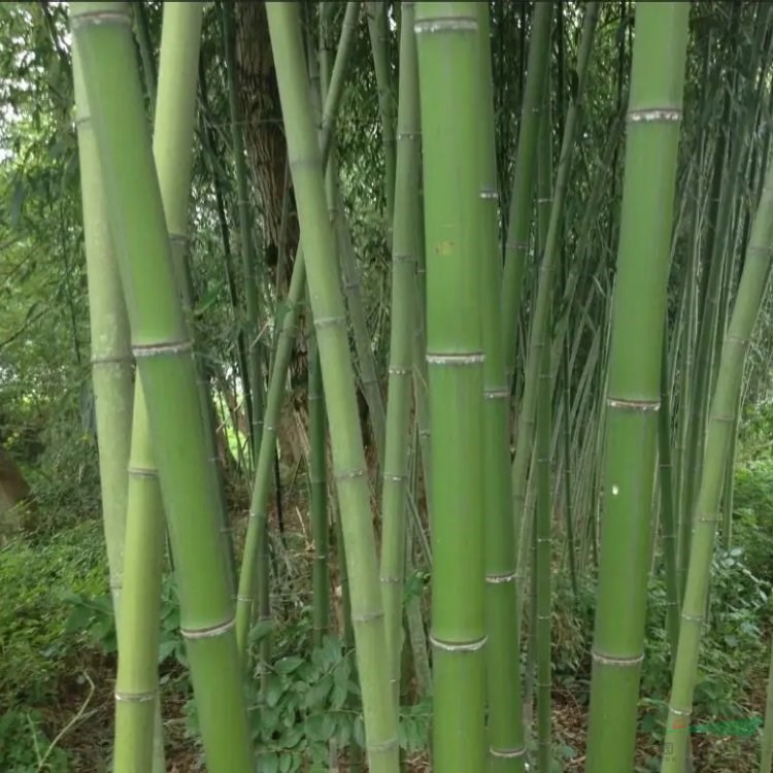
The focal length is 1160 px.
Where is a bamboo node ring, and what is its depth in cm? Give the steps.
Position in the image: (445, 25)
Edge pixels: (413, 26), (477, 24)
Size in the image = √((477 - 413)² + (26 - 24)²) = 64 px
True size ≈ 9.0 cm
Depth = focal length · true size / size in the image = 1160 · 9.0 / 64 = 163.1 cm
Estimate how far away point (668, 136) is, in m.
1.774
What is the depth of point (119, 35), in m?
1.640
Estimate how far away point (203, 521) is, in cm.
174.6
